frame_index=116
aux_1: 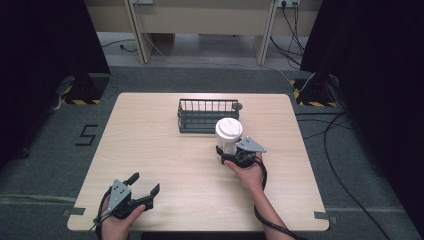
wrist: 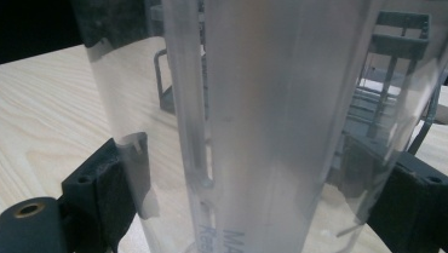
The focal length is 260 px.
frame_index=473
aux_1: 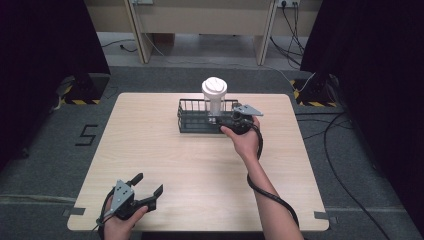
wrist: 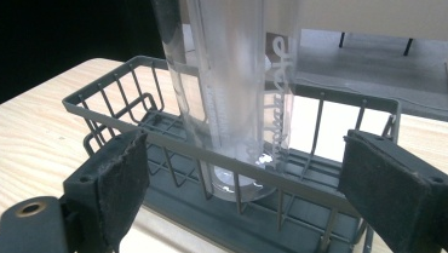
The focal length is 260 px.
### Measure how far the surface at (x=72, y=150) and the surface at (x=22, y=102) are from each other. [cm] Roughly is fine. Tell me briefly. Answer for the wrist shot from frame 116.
Around 14cm.

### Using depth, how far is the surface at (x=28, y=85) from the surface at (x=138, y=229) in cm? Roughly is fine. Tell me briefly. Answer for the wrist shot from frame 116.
~30cm

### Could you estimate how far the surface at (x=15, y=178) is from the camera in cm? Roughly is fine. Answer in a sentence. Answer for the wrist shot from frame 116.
Its depth is about 20cm.

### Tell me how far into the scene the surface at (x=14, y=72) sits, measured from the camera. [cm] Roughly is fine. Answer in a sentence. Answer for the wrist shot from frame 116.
Its depth is about 38cm.

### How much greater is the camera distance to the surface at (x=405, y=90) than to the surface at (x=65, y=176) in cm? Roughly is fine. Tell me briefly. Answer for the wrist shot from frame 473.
Roughly 115cm.

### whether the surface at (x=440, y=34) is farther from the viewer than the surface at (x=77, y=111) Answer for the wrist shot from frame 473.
Yes.

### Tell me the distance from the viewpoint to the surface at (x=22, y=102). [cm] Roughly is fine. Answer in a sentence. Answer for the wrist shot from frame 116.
The camera is 30cm from the surface at (x=22, y=102).

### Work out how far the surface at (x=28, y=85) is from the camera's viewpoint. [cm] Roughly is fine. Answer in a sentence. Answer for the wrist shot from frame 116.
The depth is 34cm.

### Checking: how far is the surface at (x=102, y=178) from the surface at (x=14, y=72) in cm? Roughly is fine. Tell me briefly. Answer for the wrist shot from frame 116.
~44cm

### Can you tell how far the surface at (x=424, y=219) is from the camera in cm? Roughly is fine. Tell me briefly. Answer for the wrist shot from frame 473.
Approximately 7cm.

